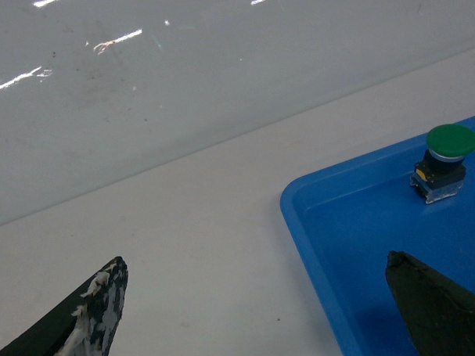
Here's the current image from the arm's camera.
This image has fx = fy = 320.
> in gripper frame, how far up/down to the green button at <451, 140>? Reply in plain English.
Move 2.7cm down.
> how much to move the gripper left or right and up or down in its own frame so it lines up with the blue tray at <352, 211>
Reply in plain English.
It's 12.1cm right and 11.7cm down.
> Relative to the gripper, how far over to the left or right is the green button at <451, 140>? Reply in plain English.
About 18.3cm right.
